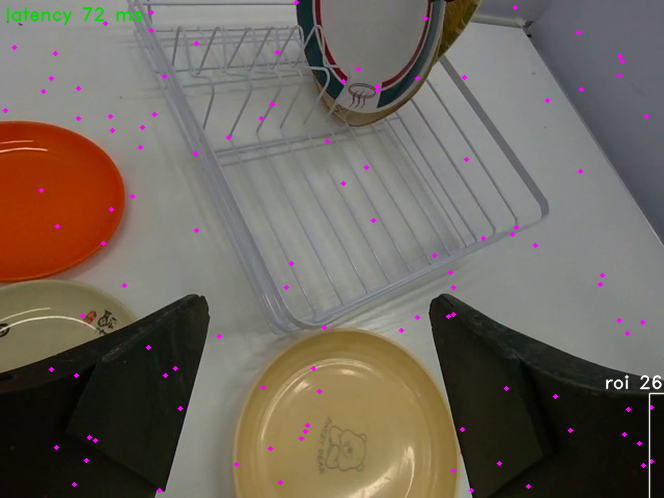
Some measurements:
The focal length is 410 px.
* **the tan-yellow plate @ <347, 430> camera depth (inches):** 14.1
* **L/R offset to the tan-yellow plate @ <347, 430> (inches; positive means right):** 0.7
